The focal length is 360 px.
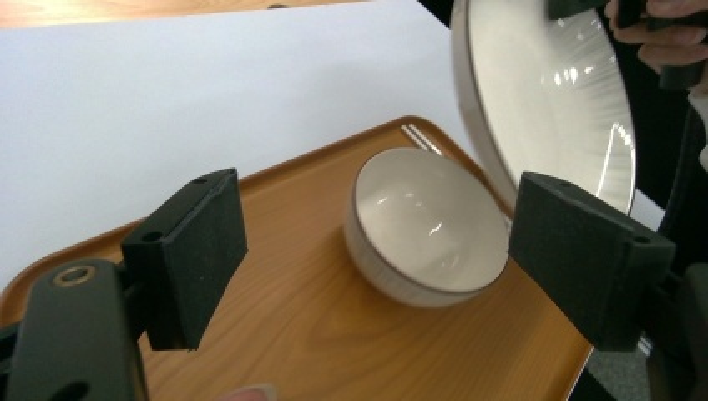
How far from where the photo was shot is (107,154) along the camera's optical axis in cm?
26.0

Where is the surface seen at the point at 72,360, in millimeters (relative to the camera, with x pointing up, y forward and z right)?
(-22, 51, -40)

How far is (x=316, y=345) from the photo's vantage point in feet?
0.755

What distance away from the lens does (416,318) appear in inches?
10.40

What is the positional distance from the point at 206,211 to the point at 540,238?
0.084 m

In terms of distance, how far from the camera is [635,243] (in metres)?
0.070

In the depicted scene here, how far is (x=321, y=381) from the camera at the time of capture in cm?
21.8

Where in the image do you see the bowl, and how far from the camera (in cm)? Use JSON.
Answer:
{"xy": [426, 228], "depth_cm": 28.1}

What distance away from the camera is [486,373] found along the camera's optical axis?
25.8cm

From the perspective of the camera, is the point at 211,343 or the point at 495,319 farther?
the point at 495,319

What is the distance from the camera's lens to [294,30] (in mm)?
437

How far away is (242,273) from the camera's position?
241 mm

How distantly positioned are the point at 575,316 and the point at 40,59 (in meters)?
0.392

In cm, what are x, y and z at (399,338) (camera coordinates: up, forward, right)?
(-9.5, 25.1, 3.2)

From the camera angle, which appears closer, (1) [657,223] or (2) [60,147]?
(2) [60,147]

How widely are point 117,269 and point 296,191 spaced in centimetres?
22.4

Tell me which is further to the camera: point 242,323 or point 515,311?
point 515,311

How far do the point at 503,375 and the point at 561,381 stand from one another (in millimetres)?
52
